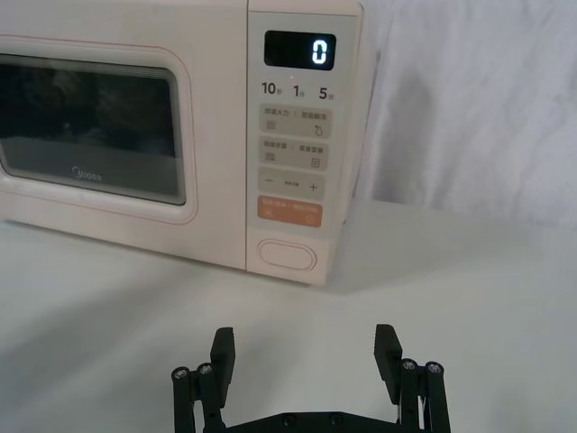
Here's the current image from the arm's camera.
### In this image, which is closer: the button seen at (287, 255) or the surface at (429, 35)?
The button seen at (287, 255) is nearer.

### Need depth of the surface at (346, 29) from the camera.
Close to 0.243 metres.

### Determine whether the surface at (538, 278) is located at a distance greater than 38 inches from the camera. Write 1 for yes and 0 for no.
0

